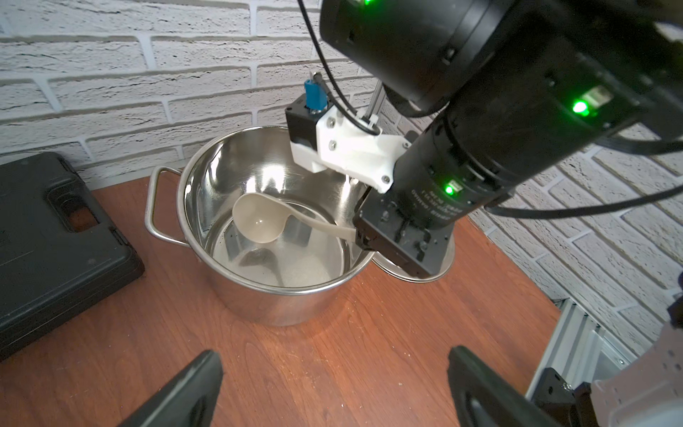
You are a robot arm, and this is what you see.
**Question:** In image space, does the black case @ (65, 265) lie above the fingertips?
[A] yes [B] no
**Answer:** [A] yes

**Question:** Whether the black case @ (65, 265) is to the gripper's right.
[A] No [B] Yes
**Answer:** [A] No

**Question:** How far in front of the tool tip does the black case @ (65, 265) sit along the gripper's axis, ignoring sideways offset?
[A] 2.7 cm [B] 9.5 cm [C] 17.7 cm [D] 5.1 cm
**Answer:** [C] 17.7 cm

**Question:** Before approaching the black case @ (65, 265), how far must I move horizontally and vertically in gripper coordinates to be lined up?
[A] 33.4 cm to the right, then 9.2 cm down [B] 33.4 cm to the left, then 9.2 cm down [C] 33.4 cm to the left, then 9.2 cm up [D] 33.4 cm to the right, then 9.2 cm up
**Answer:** [B] 33.4 cm to the left, then 9.2 cm down

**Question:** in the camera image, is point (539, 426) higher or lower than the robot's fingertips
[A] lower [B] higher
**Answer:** [A] lower

